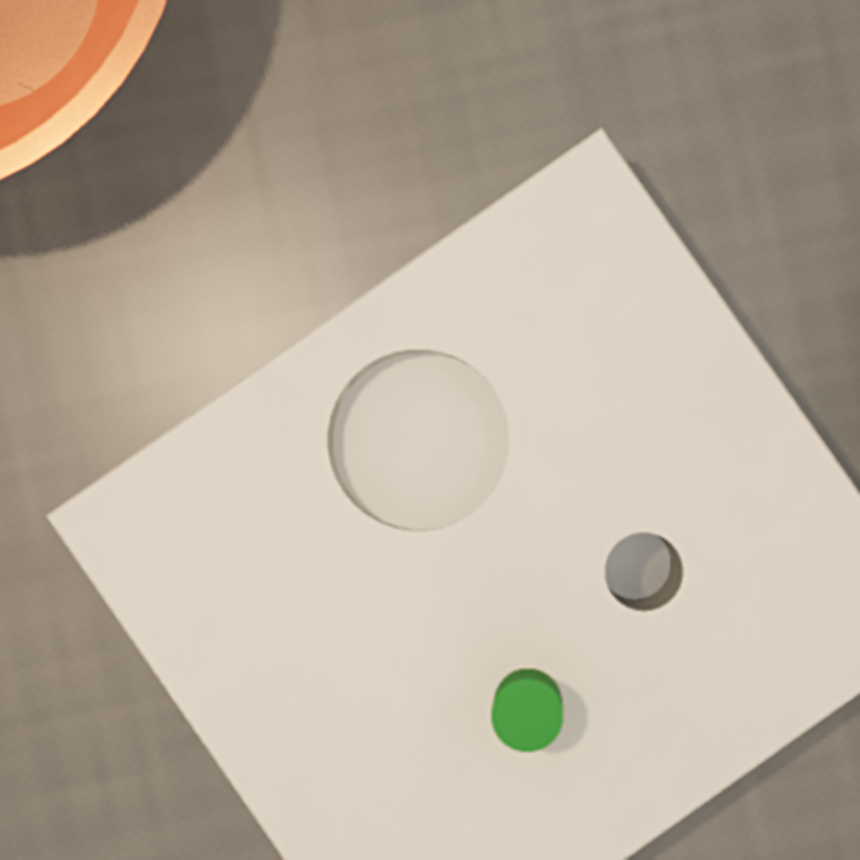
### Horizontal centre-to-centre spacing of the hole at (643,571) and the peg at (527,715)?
1 inch

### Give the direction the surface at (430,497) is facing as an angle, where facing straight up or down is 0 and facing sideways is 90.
0 deg

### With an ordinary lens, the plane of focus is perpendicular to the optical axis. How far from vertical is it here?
86 deg

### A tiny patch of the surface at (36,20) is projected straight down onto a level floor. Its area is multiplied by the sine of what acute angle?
90 deg

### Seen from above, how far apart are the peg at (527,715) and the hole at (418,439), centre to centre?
2 inches

